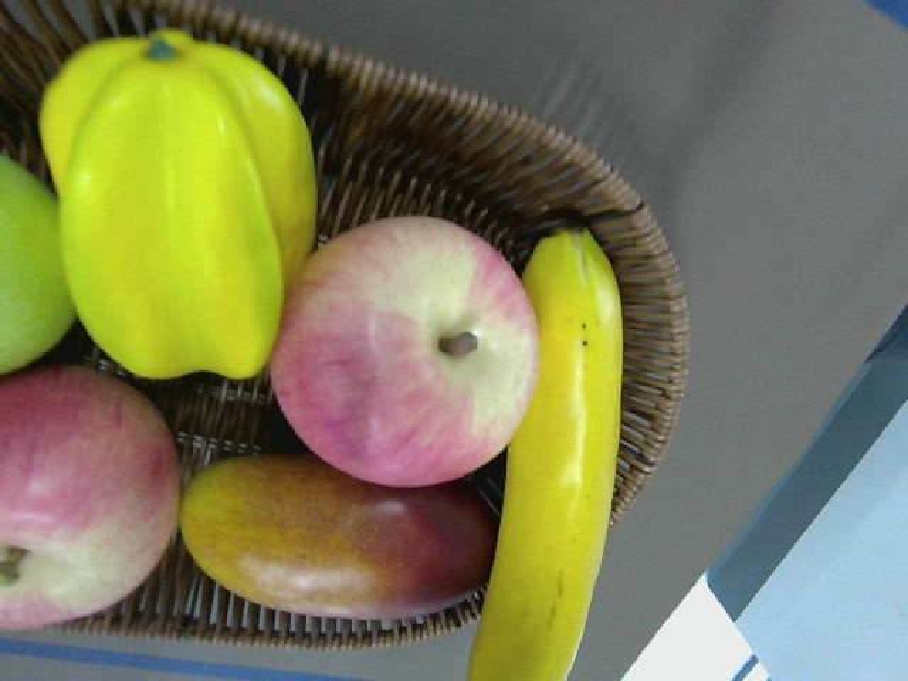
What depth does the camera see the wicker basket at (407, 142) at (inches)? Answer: Approximately 8.1 inches.
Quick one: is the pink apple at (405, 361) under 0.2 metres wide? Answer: Yes.
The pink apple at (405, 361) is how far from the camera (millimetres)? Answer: Approximately 171 millimetres.
